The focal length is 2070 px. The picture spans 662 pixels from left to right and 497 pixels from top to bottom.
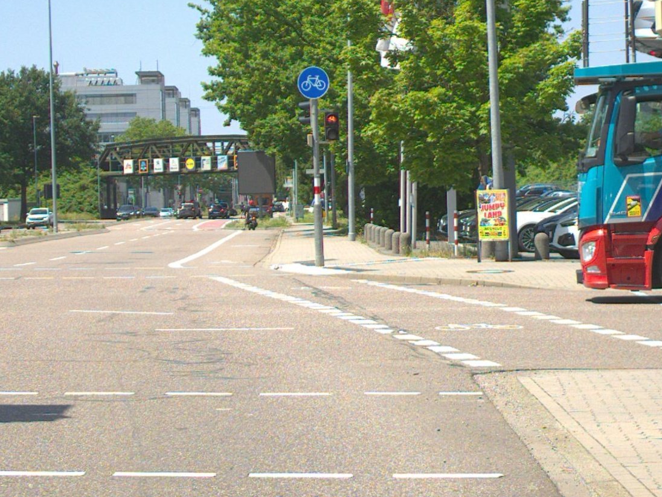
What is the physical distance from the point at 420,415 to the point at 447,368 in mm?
3118

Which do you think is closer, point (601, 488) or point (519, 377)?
point (601, 488)

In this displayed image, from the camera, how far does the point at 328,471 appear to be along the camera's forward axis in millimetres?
11042

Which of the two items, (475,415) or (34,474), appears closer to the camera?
(34,474)

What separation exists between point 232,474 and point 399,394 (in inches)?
165

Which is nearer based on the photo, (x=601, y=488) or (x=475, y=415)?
(x=601, y=488)

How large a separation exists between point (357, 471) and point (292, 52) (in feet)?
193

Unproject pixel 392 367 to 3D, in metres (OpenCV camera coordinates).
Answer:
(0.50, 0.96, 16.85)

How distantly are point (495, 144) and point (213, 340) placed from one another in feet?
69.8

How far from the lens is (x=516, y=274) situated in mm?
32850

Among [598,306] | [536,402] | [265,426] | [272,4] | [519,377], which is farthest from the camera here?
[272,4]

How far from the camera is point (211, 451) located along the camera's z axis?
11777mm

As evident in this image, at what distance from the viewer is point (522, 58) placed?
4051 cm

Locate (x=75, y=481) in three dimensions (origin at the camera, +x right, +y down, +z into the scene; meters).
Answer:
(-1.32, 1.19, 10.67)

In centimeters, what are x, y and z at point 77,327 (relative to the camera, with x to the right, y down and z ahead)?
(-269, 83, 2197)

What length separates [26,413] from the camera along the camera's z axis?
1368 cm

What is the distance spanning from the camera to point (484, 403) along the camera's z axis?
1428 cm

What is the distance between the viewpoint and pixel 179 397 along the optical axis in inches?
578

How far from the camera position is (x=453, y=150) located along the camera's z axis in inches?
1555

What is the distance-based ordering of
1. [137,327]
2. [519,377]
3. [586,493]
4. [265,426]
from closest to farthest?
[586,493] → [265,426] → [519,377] → [137,327]

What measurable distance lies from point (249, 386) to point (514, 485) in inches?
206

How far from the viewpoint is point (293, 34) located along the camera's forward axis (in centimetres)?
7301

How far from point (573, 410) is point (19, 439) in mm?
3790
